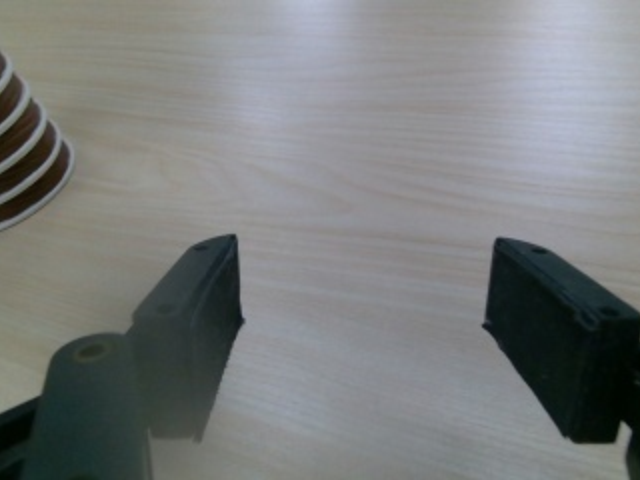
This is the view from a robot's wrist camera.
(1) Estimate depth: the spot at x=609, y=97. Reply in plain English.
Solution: The spot at x=609, y=97 is at a depth of 237 millimetres.
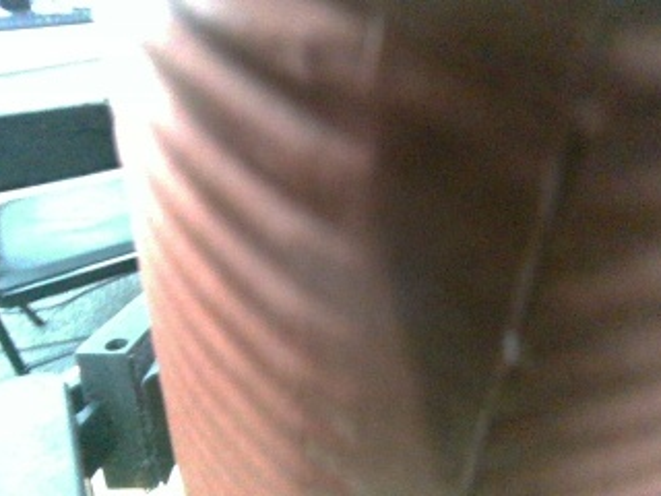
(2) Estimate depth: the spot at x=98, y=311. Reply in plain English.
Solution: The spot at x=98, y=311 is at a depth of 1435 millimetres.
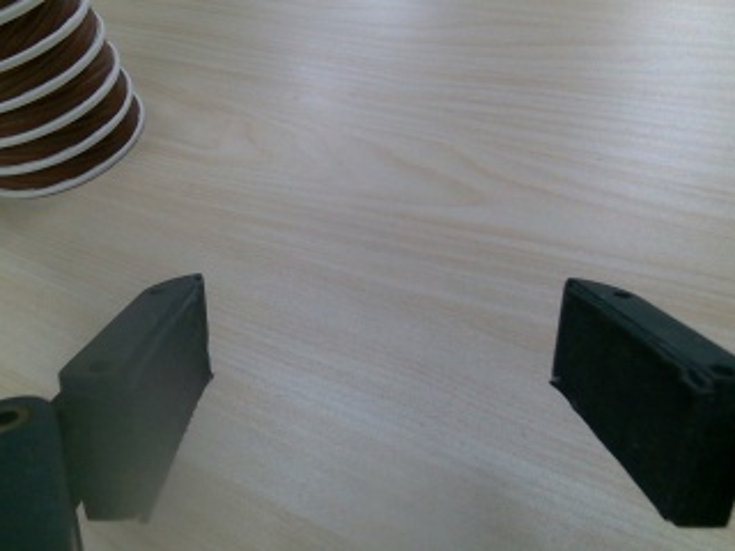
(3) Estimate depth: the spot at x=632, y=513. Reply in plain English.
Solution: The spot at x=632, y=513 is at a depth of 133 millimetres.
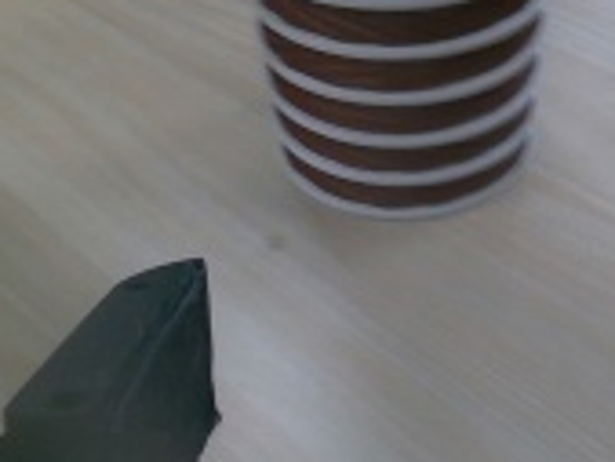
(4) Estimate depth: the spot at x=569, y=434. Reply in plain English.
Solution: The spot at x=569, y=434 is at a depth of 185 millimetres.
